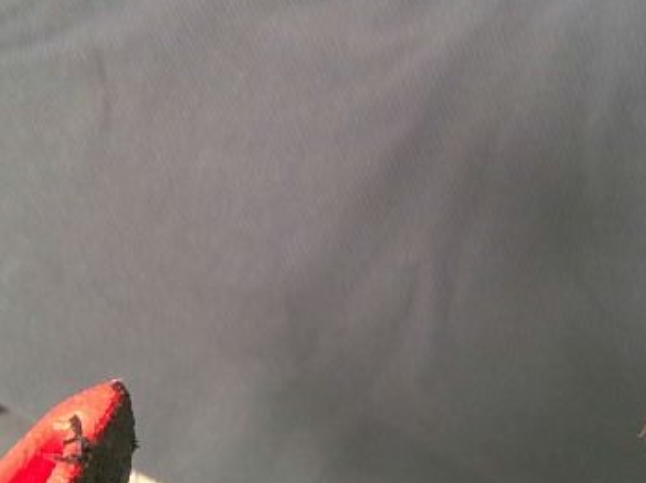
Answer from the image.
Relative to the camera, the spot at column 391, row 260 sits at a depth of 6 in.
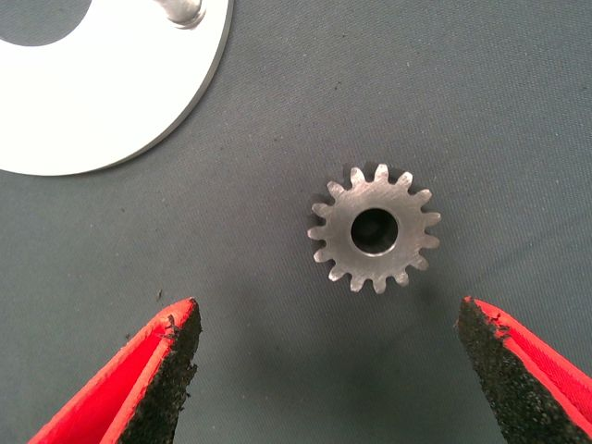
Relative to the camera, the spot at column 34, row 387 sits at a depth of 6 in.
